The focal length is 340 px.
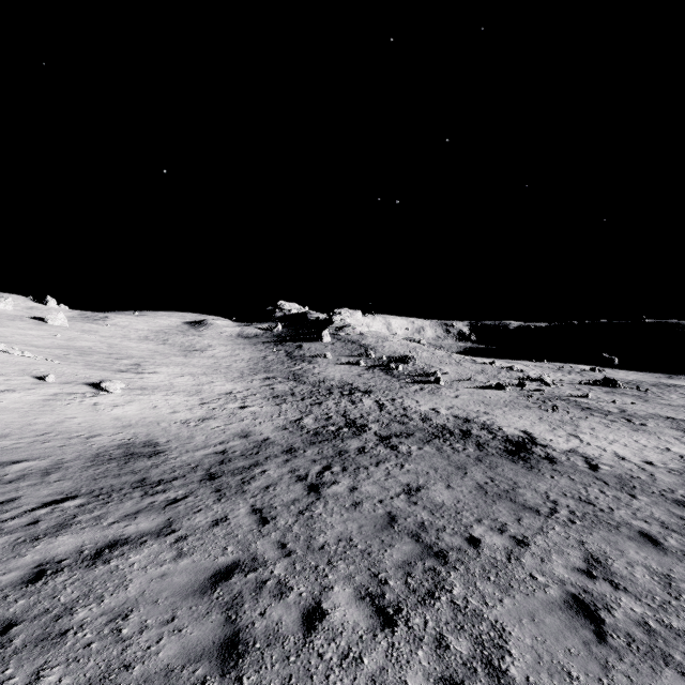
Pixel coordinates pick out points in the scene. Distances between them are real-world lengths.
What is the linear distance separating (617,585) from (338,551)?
4951 millimetres

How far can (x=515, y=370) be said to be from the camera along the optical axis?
207 ft

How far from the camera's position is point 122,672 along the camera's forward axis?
394 centimetres

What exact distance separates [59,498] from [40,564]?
12.7 feet

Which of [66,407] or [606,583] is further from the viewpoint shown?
[66,407]

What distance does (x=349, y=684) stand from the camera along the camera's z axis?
12.6 ft

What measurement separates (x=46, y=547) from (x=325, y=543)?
5.50 meters

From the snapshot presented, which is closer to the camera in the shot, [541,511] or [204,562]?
[204,562]

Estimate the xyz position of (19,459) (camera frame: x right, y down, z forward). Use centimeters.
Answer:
(-1157, 420, 1228)

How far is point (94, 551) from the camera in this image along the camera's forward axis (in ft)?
21.8

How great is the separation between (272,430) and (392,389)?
68.9 ft

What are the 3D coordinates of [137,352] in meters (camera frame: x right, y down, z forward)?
(-30.74, 1.53, 51.38)

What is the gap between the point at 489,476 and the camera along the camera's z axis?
1230 centimetres

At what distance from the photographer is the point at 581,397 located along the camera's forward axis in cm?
3922

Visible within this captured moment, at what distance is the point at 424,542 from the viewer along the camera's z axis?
735 centimetres

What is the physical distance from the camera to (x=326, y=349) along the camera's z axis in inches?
2913

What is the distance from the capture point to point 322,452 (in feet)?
50.9

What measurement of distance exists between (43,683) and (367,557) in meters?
4.80

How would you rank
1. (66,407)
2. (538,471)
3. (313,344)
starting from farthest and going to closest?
1. (313,344)
2. (66,407)
3. (538,471)

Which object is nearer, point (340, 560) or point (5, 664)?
point (5, 664)

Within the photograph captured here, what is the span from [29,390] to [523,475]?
88.1 feet

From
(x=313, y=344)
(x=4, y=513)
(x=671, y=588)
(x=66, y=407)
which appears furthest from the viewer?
(x=313, y=344)

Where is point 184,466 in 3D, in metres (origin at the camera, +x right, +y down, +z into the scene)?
(-5.98, 4.69, 12.98)
